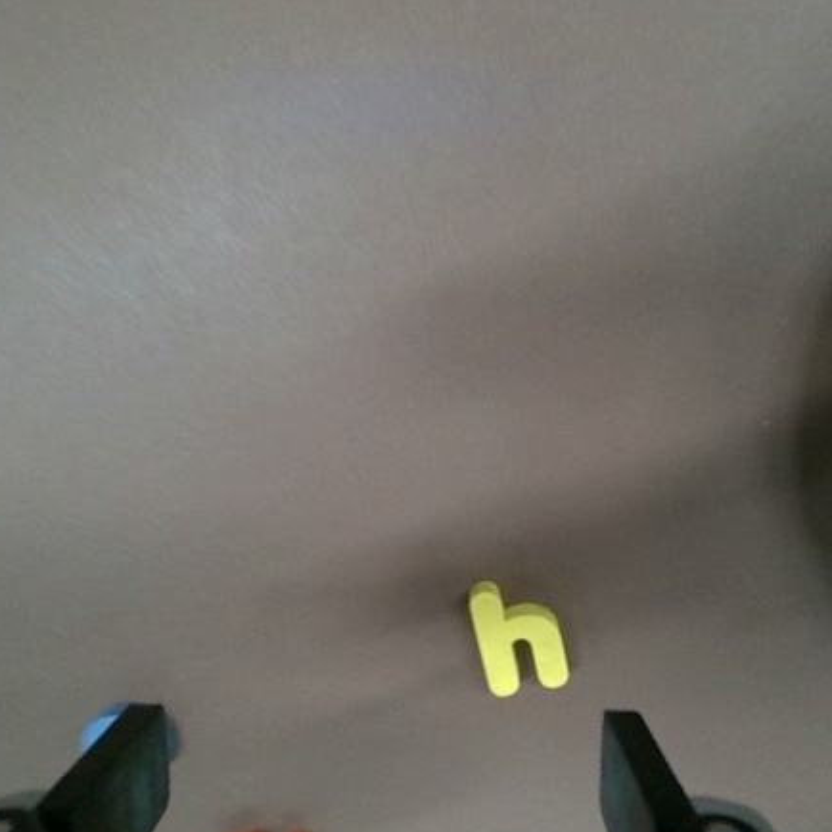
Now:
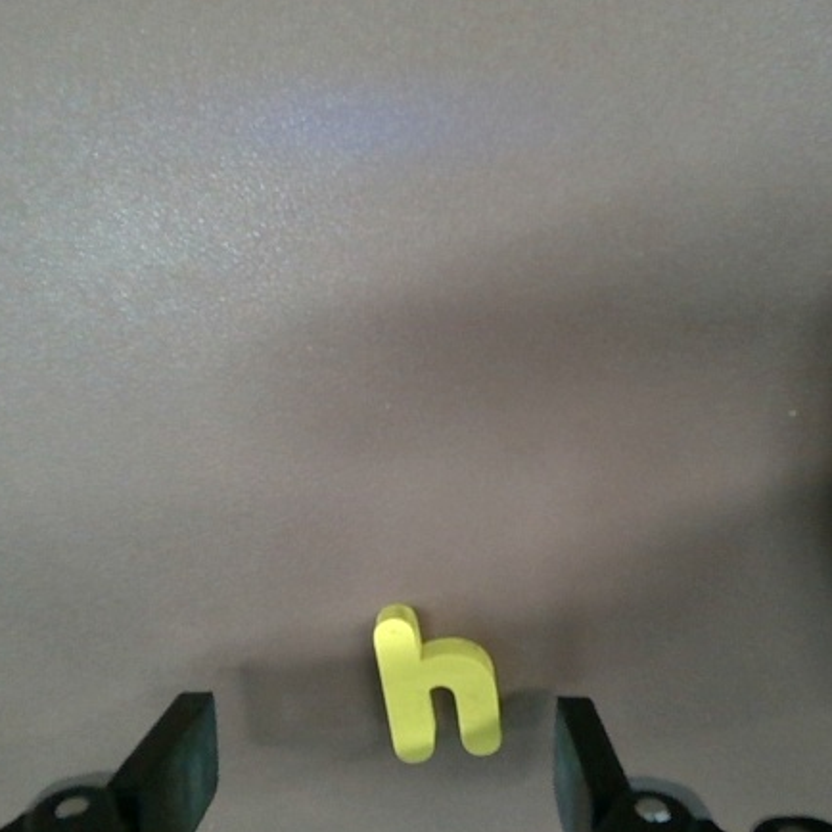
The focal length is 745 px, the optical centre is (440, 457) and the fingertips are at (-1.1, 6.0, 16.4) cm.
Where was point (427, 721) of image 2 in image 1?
[512, 665]
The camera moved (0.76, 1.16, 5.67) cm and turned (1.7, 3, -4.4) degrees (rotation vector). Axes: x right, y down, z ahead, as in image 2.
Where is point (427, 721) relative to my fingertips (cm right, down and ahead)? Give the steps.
In image 1: (512, 665)
Lens distortion: small
Corrected for the turn = (512, 665) rotated by (-1.7, -3, 4.4) degrees = (456, 692)
Disparity in x = 456 - 427 = 29 px
Pixels from centre = 456 - 440 = 16 px
Depth = (focal length * move right - pixels from centre * move ahead) / disparity = (745 * 0.76 - 16 * 5.67) / 29 = (566.2 - 90.72) / 29 = 475.48 / 29 = 16.4 cm
Right of the camera = (x - centre x) * depth / focal length = (427 - 440) * 16.4 / 745 = -0.3 cm
Down from the camera = (y - centre y) * depth / focal length = (721 - 457) * 16.4 / 745 = 5.8 cm
Offset = (right, down, depth) - fingertips = (-0.3, 5.8, 16.4) - (-1.1, 6.0, 16.4) = (0.8, -0.2, 0.0) cm
Between the fingers? yes
